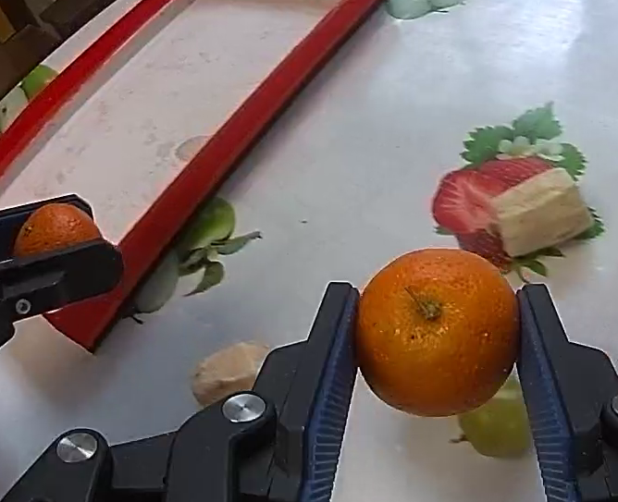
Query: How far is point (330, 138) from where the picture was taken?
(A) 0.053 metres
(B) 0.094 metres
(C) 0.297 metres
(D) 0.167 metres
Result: C
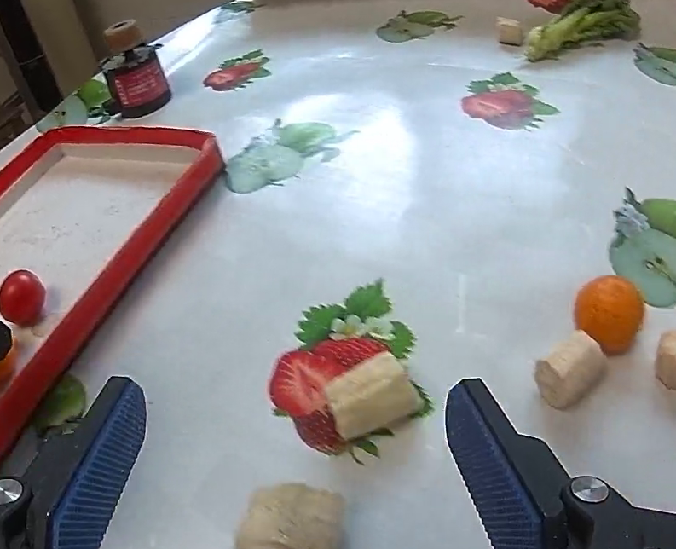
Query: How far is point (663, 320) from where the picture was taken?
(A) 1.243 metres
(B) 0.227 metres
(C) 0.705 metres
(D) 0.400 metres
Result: B
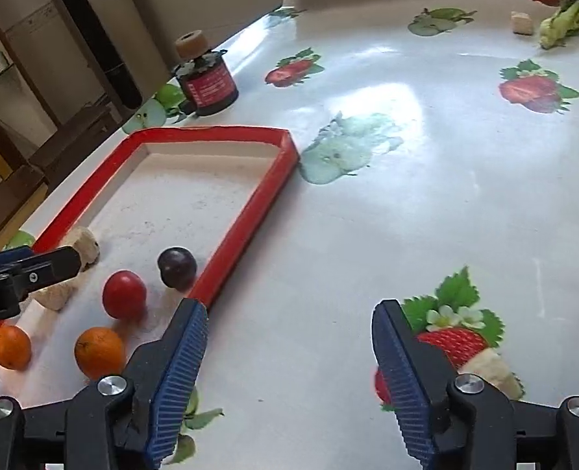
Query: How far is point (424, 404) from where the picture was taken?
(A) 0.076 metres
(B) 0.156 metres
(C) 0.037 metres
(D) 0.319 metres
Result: A
